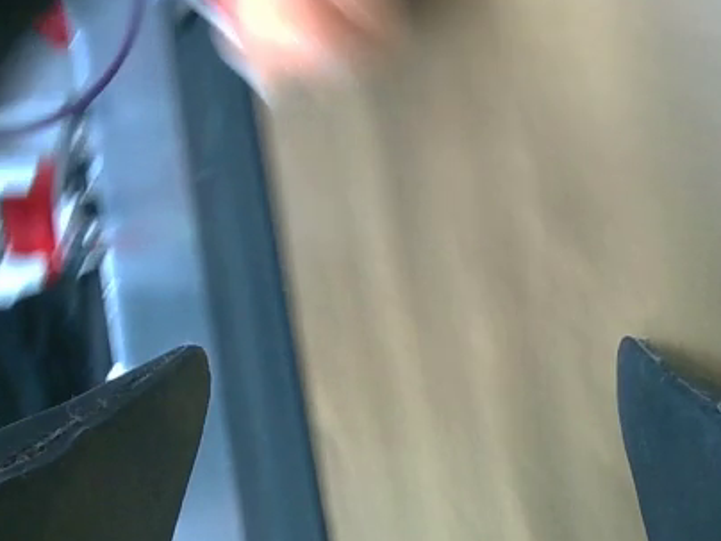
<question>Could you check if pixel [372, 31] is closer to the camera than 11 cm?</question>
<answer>no</answer>
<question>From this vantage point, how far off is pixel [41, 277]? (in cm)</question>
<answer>104.4 cm</answer>
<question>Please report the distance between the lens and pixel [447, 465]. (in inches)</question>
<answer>8.9 in</answer>
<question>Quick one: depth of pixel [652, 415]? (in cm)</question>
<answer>12.1 cm</answer>
